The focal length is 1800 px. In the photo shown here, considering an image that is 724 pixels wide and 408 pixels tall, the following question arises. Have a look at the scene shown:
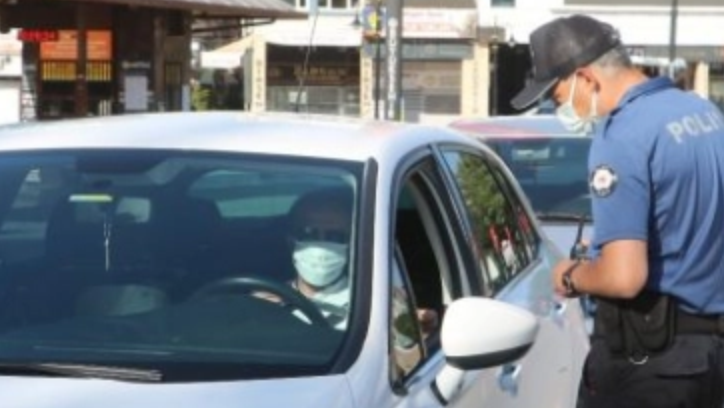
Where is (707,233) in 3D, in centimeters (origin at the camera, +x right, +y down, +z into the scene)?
(84, 7, 439)

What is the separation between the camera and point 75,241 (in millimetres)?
4441

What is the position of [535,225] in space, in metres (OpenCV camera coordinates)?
(0.59, 0.07, 6.17)

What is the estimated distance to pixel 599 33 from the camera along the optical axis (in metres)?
4.47

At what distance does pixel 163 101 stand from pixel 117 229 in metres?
27.9

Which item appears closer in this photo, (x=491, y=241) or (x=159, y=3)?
(x=491, y=241)

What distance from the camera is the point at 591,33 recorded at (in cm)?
447

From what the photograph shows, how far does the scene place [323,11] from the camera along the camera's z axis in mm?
78228

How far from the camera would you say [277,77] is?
7729 centimetres

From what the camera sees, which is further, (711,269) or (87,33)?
(87,33)

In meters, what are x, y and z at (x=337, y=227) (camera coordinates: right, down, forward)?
(-0.06, 0.06, 4.40)

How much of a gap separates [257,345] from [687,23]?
77554 millimetres

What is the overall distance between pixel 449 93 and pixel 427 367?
72.8m

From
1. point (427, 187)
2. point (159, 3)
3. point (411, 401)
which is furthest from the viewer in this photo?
point (159, 3)

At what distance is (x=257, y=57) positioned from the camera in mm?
76451

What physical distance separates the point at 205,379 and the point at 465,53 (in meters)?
72.8

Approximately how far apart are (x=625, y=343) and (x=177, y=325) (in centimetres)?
109

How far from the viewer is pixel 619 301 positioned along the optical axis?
440 centimetres

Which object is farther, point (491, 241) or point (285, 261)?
point (491, 241)

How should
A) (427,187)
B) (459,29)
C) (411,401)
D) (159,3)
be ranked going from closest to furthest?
(411,401) < (427,187) < (159,3) < (459,29)

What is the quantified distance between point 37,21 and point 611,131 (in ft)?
91.4

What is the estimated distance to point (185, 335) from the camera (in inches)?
161

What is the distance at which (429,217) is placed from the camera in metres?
4.95
